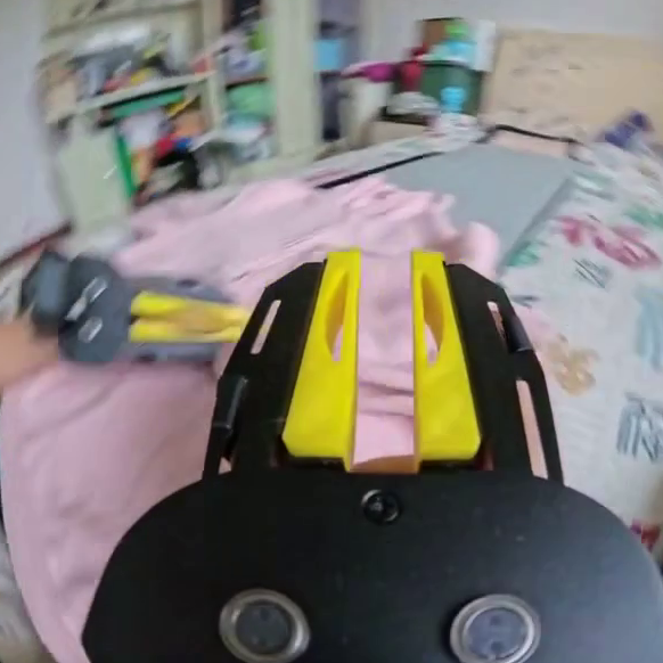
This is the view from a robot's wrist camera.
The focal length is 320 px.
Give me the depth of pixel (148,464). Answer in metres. 0.36 meters.
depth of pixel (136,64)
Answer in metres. 2.49 meters.
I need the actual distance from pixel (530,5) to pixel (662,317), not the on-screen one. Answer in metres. 3.45 meters.
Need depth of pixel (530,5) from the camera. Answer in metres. 1.57 meters.
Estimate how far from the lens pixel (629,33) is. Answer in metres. 1.09 meters.
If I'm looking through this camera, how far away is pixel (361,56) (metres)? 3.24 meters.
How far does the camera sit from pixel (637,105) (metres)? 1.40 meters.
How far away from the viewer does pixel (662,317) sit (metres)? 0.41 meters.
